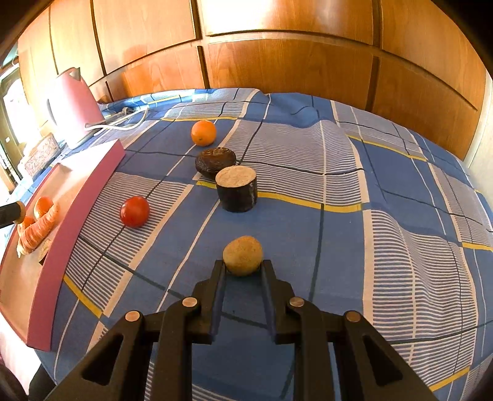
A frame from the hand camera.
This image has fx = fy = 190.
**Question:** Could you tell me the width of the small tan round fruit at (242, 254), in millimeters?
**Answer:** ~26 millimeters

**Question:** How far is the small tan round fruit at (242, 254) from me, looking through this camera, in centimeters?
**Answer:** ~11.4 centimeters

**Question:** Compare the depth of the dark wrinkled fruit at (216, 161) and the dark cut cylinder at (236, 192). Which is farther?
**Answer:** The dark wrinkled fruit

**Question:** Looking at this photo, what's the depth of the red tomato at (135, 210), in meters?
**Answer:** ~0.149 meters

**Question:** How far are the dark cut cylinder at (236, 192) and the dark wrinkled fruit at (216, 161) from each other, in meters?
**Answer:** ~0.056 meters

